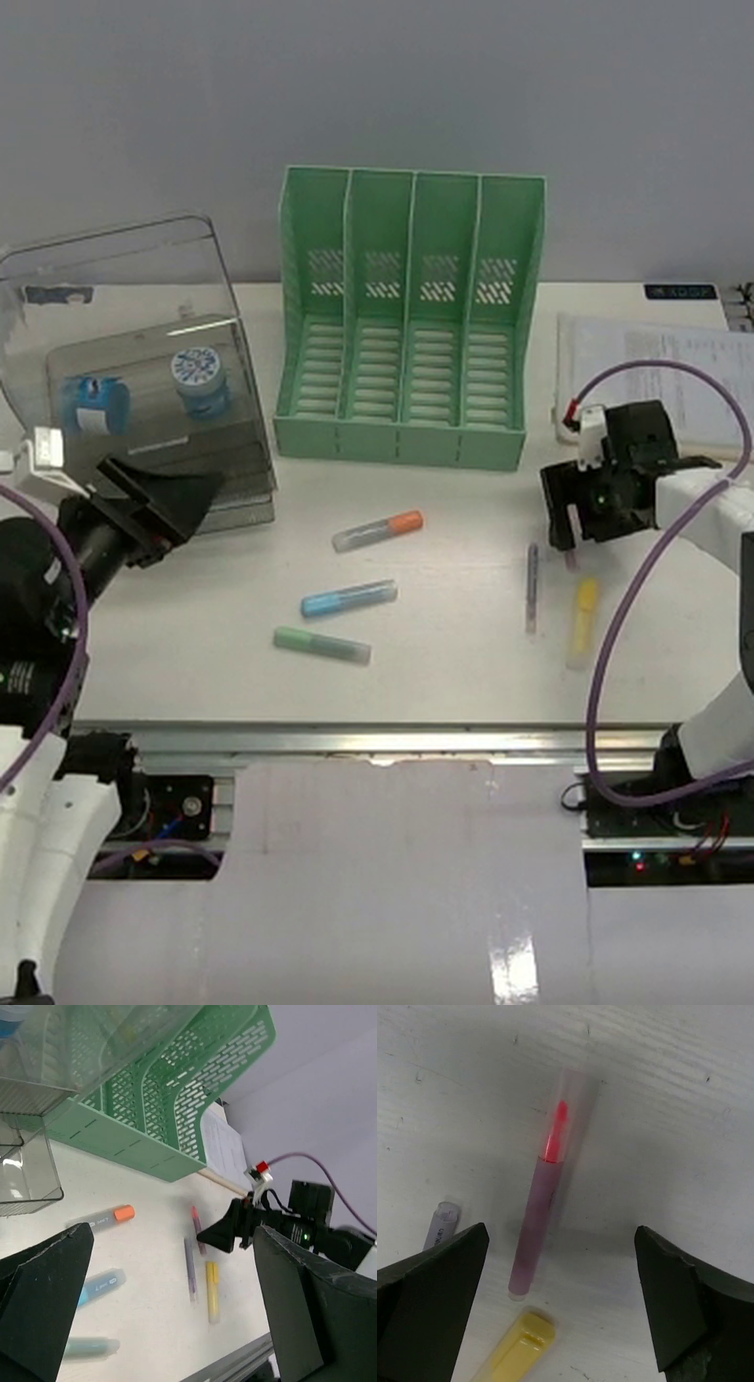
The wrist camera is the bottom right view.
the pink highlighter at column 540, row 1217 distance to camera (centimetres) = 15
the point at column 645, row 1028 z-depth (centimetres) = 12
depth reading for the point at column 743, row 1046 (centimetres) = 12
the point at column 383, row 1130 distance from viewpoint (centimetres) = 15
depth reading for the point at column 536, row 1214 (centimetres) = 15
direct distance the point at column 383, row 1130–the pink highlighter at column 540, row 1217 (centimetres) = 9
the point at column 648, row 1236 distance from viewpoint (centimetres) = 13
